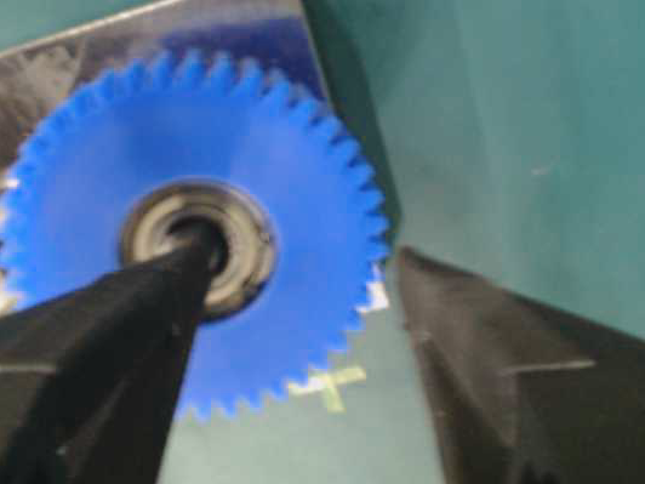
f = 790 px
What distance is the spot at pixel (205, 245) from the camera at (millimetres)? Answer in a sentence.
In camera coordinates, the spot at pixel (205, 245) has a depth of 157 millimetres.
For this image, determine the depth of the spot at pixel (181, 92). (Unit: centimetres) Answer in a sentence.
Looking through the camera, the spot at pixel (181, 92) is about 17.0 centimetres away.
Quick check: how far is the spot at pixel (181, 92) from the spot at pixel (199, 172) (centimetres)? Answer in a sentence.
The spot at pixel (181, 92) and the spot at pixel (199, 172) sit about 1.8 centimetres from each other.
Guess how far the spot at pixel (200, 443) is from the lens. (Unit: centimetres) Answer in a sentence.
Seen from the camera, the spot at pixel (200, 443) lies at a depth of 28.7 centimetres.
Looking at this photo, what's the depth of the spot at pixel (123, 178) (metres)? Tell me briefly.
The depth of the spot at pixel (123, 178) is 0.174 metres.
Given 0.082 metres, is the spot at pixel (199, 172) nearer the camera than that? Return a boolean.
false
